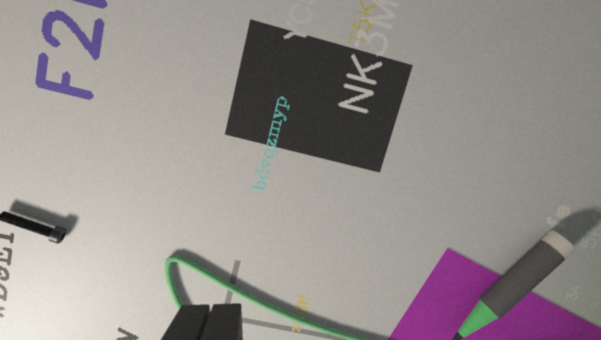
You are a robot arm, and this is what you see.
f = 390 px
[request] distance camera the bolt seen at (35, 227)
Use inches.
[reply] 8.6
[request] Let me check the distance from the marker seen at (518, 282) to point (524, 137). Use inches.
[reply] 3.5
[request] Give the depth of the marker seen at (518, 282) relative to the camera. Use inches.
[reply] 9.4
[request] From this vantage point, how far off is point (191, 9)? Use inches.
[reply] 8.1
[request] Give me the depth of point (450, 229). Use inches.
[reply] 9.6
[request] Point (262, 178) from the bolt seen at (35, 227), distance? Use inches.
[reply] 5.2
